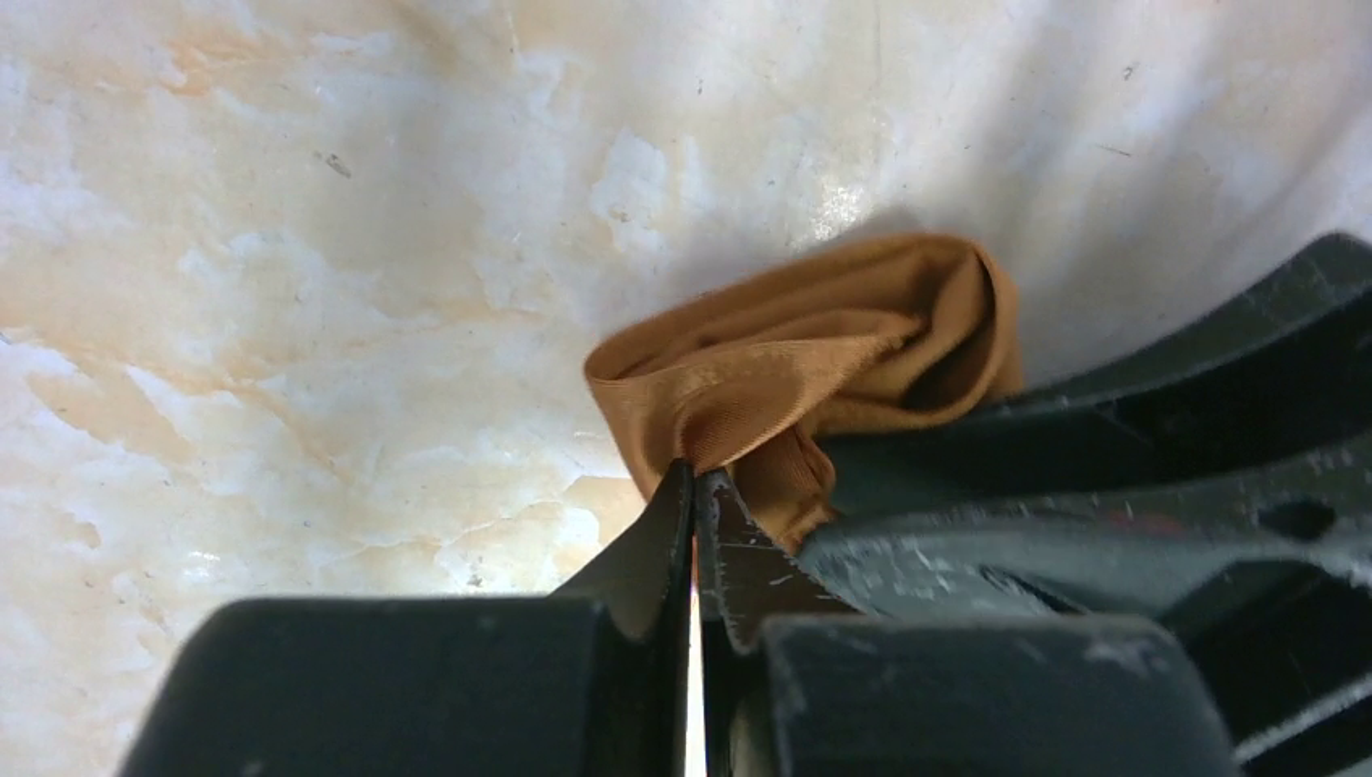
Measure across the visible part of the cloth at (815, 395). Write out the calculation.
Actual size ≈ 9.0 cm
Edges: (632, 472), (1014, 314)
Apparent size = √((1014 − 632)² + (472 − 314)²) = 413 px
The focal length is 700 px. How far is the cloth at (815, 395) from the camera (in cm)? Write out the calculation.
Depth = focal length × actual size / apparent size = 700 × 9.0 / 413 = 15.3 cm
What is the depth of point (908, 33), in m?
0.136
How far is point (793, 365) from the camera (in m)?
0.139
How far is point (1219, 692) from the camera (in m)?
0.118
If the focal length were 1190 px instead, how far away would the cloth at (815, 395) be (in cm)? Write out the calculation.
Depth = focal length × actual size / apparent size = 1190 × 9.0 / 413 = 25.9 cm
